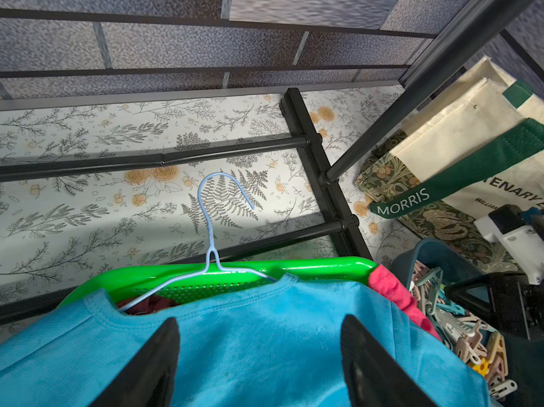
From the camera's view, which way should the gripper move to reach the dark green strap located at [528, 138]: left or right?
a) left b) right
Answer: b)
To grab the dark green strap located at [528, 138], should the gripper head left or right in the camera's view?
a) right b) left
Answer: a)
